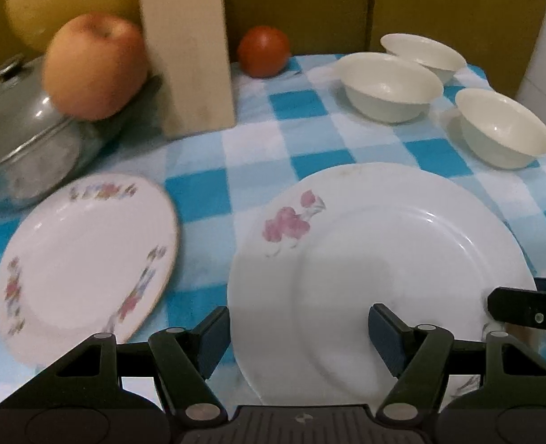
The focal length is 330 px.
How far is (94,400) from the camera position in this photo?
5.9 centimetres

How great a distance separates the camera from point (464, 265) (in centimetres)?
16.5

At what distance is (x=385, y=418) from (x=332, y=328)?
0.097 metres

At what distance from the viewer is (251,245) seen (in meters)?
0.169

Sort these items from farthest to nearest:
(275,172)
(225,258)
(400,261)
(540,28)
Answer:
(540,28) → (275,172) → (225,258) → (400,261)

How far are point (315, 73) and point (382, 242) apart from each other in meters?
0.294

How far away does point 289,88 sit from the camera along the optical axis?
0.370 m

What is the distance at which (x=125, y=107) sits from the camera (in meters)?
0.231

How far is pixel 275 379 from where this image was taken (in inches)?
5.32

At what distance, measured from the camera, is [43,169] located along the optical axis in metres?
0.236

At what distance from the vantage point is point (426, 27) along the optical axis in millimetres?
407

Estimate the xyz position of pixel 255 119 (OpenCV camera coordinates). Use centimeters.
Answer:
(-1.8, -10.4, 33.1)

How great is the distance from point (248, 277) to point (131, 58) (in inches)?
6.62

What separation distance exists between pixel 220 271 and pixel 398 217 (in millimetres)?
120

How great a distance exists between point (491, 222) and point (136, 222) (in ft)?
0.802

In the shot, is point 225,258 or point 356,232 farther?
point 225,258

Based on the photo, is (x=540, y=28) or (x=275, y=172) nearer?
(x=275, y=172)

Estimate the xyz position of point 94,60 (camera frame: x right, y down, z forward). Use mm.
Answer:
(-117, -103, 175)

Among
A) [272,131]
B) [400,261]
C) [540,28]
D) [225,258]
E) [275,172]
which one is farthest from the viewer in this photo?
[540,28]

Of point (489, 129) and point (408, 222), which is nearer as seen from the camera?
point (408, 222)

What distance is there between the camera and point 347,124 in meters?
0.321

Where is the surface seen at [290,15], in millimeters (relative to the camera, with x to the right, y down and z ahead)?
(17, -276, 388)

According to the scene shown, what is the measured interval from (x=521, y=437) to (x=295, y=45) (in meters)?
0.480
